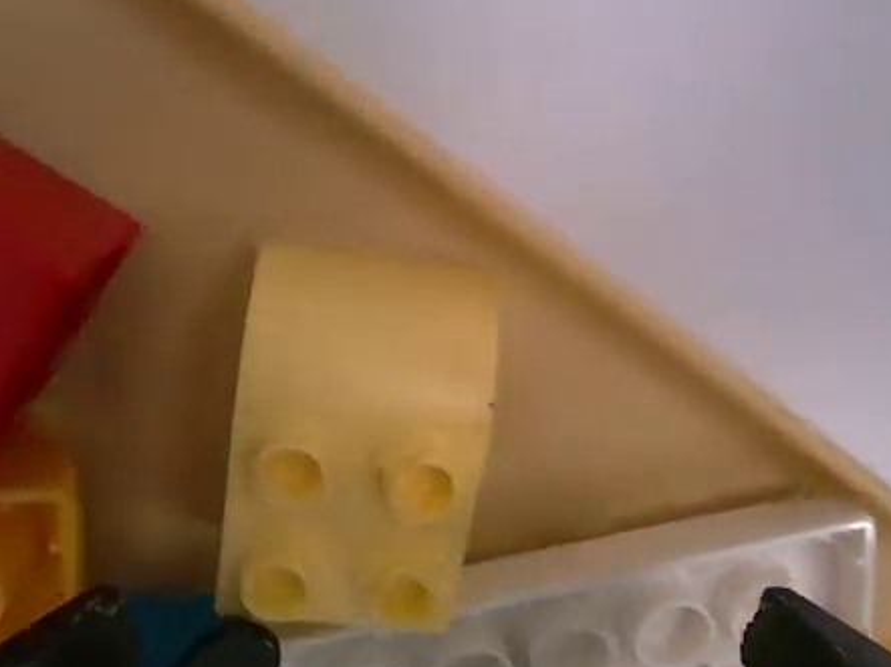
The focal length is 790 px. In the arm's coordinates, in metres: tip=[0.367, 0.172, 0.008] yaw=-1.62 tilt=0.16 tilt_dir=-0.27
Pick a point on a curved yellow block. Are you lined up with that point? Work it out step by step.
Curved yellow block: pixel (359, 442)
Going straight down, the gripper lands at: (435, 582)
Offset right in the image ≈ -0.009 m
Offset up in the image ≈ 0.021 m
Image right, in the arm's axes = (cos(yaw), sin(yaw)) = (cos(-1.62), sin(-1.62)) = (-0.049, -0.999)
Image up, in the arm's axes = (-sin(yaw), cos(yaw)) = (0.999, -0.049)
Move = offset right × image right + offset up × image up = -0.009 × (-0.049, -0.999) + 0.021 × (0.999, -0.049) = (0.021, 0.008) m
Target = tip + move = (0.367, 0.172) + (0.021, 0.008) = (0.388, 0.180) m
Length of the move = √(0.021² + 0.008²) = 0.022 m
Lined up (within 0.02 m)? 0.022 ≥ 0.02, so no
